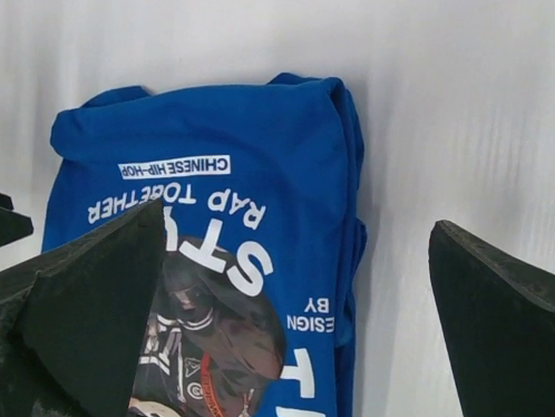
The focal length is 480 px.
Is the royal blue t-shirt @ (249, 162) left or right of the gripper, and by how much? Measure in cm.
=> 2.8 centimeters left
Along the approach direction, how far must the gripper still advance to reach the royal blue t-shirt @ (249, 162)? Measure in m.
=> Roughly 0.109 meters
